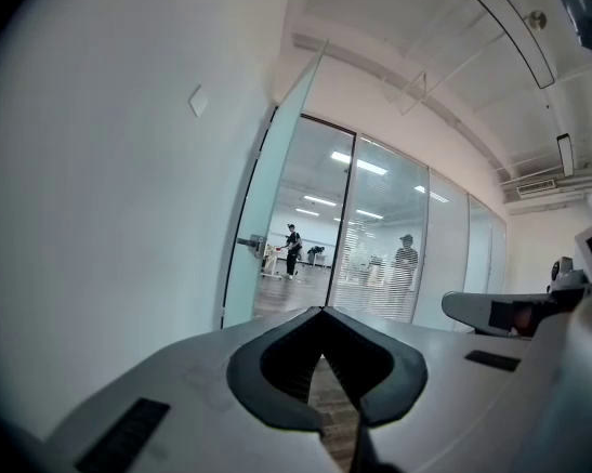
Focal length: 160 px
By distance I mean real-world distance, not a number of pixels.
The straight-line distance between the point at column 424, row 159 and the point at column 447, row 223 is 0.90 meters.
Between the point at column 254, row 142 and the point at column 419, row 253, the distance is 2.06 meters.
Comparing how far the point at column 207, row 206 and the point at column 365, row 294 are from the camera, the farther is the point at column 365, row 294.
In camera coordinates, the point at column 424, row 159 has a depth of 1.57 meters.
